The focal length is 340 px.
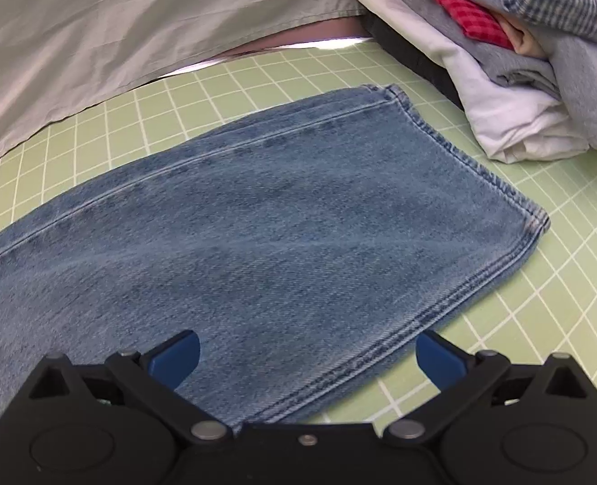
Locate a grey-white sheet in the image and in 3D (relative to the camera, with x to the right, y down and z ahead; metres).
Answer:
[100, 26], at (-0.232, -0.250, 0.281)

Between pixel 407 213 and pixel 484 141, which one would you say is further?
pixel 484 141

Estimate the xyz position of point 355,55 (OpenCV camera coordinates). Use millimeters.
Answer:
(77, -260, 412)

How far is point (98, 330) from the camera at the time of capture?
0.603 ft

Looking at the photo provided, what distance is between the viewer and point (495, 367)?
74 millimetres

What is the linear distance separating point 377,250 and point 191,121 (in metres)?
0.225

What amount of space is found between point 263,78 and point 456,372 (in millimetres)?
367

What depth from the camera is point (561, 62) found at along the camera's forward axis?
0.709 ft

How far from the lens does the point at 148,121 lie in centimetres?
31.0

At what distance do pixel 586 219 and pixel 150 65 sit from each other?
1.782ft

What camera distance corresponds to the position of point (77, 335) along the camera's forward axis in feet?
0.597

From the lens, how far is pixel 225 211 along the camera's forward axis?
23.6cm

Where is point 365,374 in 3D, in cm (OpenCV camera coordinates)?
(3.7, 7.4, 17.7)

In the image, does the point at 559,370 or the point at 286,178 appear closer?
the point at 559,370

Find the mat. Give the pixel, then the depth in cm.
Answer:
[574,298], 22.1 cm

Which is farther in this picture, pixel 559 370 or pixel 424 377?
pixel 424 377

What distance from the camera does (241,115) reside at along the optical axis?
0.318 meters

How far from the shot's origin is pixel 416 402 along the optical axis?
0.178 m

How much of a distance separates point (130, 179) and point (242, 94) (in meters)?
0.170
